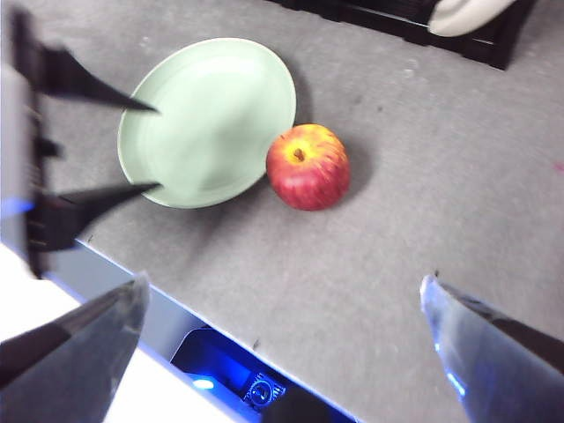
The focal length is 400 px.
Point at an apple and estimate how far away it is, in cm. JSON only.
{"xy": [307, 166], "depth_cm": 31.6}
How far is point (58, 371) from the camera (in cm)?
8.5
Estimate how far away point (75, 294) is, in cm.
41.1
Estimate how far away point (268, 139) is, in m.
0.410
